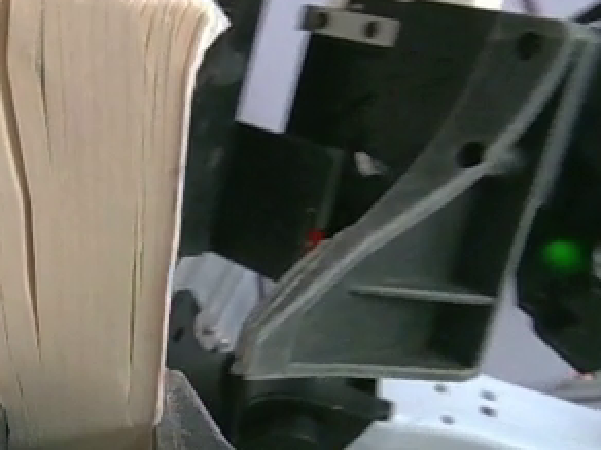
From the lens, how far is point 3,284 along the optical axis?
0.365 ft

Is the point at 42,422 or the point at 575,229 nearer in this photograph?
the point at 42,422

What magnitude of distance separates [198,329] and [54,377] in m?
0.501

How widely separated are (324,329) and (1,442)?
0.134 metres

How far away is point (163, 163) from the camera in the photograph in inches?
4.34

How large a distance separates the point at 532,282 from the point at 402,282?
14.3 centimetres

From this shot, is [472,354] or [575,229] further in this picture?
[575,229]

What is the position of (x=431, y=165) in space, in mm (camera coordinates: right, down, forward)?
(34, -16, 251)

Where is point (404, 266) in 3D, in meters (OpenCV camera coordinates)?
(0.027, 0.012, 0.252)

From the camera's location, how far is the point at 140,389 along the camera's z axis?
4.78 inches

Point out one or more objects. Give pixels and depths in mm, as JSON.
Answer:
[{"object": "floral paperback", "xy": [29, 122], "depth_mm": 104}]

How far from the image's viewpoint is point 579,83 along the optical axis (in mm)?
264

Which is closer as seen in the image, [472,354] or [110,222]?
[110,222]

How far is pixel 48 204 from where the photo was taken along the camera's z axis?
10.8 centimetres

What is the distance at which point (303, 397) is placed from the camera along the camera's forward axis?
0.481 m

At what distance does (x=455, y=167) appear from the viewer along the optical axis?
24.9cm

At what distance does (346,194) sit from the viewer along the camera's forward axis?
30.1 centimetres

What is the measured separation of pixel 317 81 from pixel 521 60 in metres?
0.079
